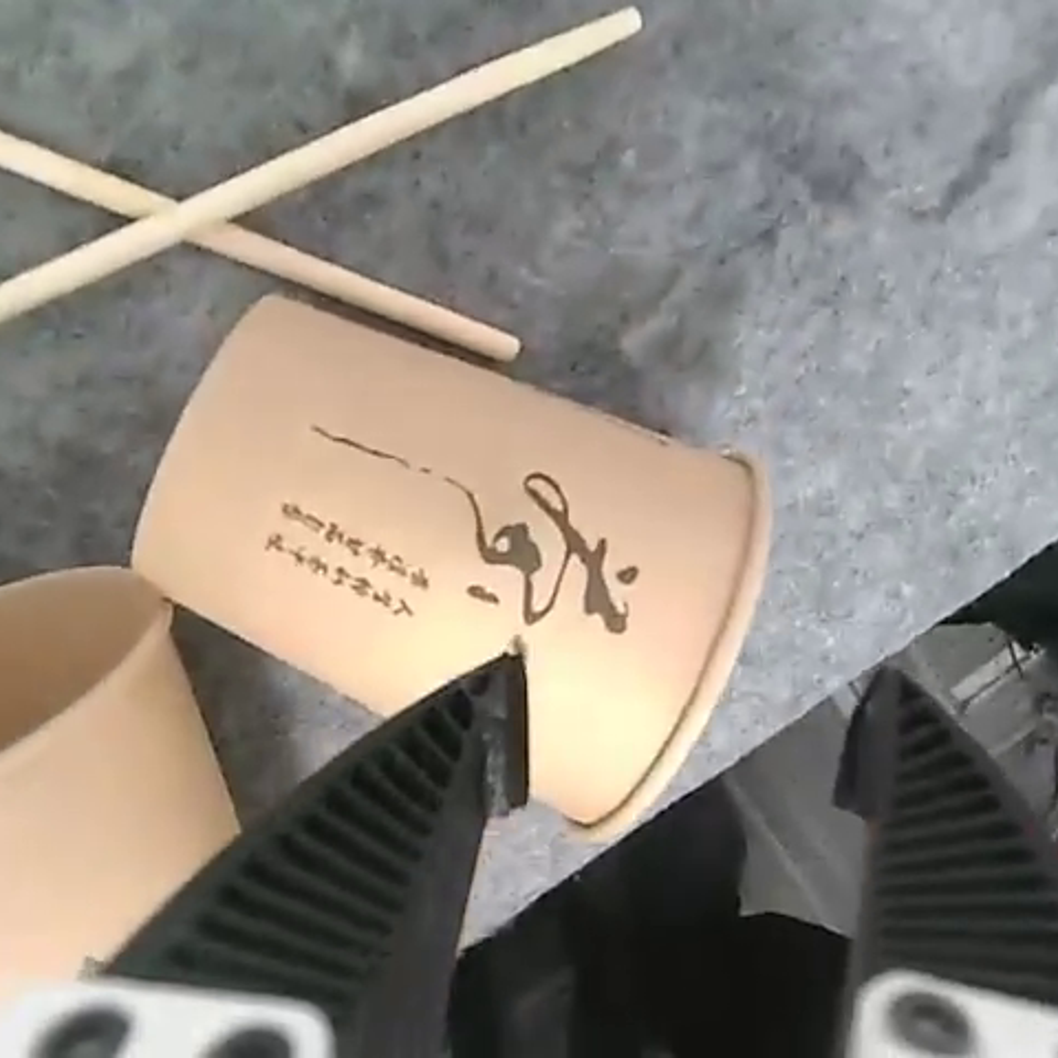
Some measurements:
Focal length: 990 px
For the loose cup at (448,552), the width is 57 mm.
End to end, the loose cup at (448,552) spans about 90 mm.
